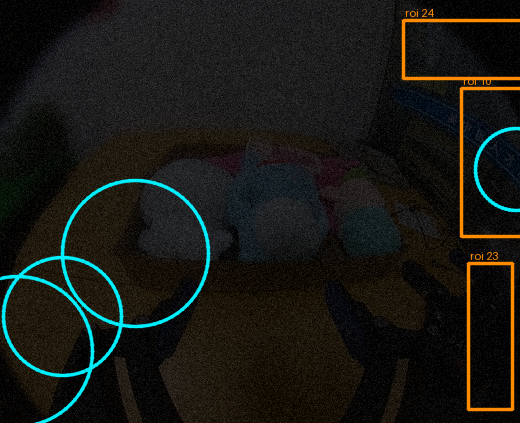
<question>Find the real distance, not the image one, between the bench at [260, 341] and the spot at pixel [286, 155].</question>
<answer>~328 mm</answer>
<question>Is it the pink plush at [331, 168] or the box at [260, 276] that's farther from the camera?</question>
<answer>the pink plush</answer>
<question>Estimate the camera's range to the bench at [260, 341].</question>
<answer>~237 mm</answer>
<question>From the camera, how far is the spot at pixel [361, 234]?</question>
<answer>~274 mm</answer>
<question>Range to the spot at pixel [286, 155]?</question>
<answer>~375 mm</answer>
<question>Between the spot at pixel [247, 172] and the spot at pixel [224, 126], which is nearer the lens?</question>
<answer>the spot at pixel [247, 172]</answer>
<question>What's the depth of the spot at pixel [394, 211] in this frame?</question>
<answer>~517 mm</answer>
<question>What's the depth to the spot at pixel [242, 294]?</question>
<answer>~290 mm</answer>
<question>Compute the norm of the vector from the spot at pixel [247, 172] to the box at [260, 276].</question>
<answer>~155 mm</answer>
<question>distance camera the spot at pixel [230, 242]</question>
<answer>~284 mm</answer>
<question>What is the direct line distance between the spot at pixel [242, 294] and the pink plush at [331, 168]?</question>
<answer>~296 mm</answer>
